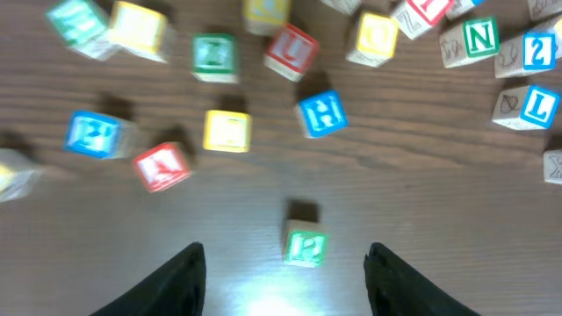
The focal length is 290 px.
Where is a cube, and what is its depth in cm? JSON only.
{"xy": [226, 124], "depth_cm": 21.8}
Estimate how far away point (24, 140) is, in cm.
23.4
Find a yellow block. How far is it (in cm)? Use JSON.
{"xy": [378, 36], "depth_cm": 22.4}
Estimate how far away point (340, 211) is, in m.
0.26
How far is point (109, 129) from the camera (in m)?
0.21
